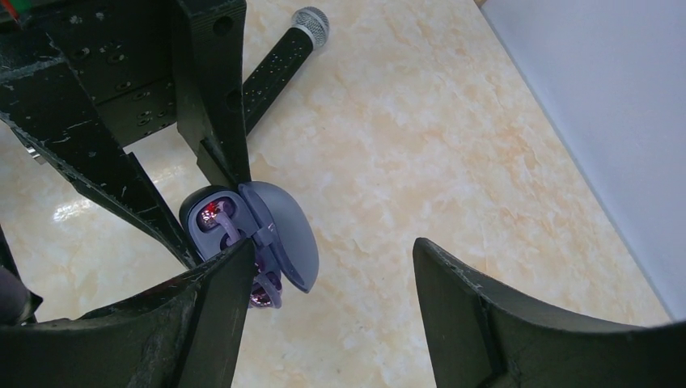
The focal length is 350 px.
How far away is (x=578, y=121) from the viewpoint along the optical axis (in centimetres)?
56.0

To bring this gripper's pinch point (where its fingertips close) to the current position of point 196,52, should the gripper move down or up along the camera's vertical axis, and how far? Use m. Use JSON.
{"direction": "up", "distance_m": 0.069}

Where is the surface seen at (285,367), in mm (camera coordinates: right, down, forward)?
(-60, 175, 357)

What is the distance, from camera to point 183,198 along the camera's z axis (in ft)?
1.228

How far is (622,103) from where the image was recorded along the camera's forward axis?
1.637 feet

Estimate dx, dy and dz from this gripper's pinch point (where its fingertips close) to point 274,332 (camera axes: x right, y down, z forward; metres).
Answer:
(-0.068, 0.121, 0.215)

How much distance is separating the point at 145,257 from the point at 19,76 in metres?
0.302

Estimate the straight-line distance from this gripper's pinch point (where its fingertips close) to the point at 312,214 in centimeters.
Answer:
26.4

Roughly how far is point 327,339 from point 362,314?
48 mm

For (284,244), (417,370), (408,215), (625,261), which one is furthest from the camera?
(625,261)

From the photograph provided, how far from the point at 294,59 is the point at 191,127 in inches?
11.48

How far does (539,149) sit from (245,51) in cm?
45.8

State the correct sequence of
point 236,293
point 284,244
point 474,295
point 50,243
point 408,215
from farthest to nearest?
point 408,215, point 50,243, point 284,244, point 236,293, point 474,295

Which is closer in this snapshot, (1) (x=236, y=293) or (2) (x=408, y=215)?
(1) (x=236, y=293)

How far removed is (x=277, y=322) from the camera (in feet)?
1.204

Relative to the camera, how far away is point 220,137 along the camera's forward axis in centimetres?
14.6

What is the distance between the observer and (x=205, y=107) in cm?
13.5

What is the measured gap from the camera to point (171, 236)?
0.148 metres

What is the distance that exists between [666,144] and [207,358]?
0.623 m

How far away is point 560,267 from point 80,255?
0.586 m

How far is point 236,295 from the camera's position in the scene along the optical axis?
0.392ft

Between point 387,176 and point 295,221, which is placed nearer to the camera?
point 295,221

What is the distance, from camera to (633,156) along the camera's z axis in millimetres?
513

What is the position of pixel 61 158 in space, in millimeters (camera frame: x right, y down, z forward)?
(-88, -12, 108)

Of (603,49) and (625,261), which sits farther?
(625,261)

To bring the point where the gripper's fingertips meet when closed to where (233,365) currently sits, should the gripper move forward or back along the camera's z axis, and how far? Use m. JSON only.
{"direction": "back", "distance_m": 0.031}

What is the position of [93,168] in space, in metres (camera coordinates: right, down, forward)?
(-0.084, -0.009, 0.116)
